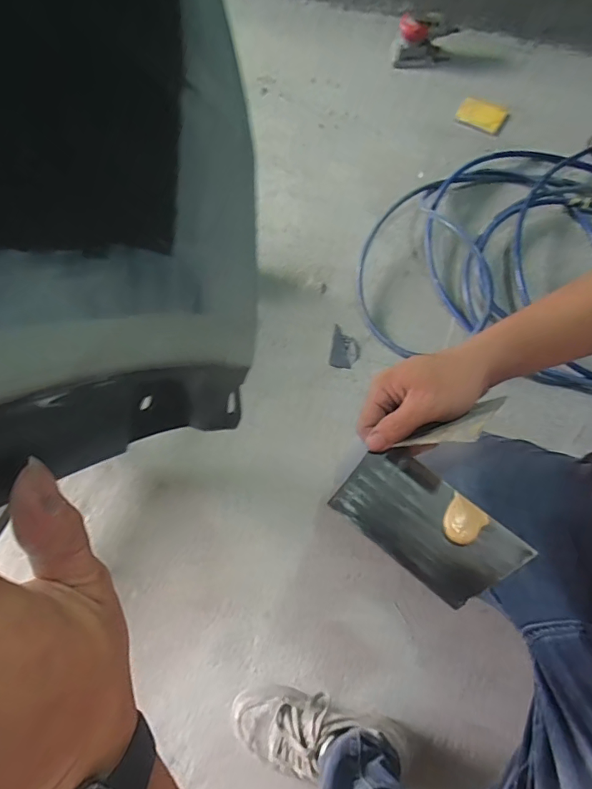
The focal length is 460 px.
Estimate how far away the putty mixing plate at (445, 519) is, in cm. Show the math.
Endpoints: (358, 464), (502, 580)
Physical size: about 14.7 cm
Apparent size = sqrt((502 - 358)^2 + (580 - 464)^2) = 185 px
Depth = focal length * physical size / apparent size = 460 * 14.7 / 185 = 36.6 cm
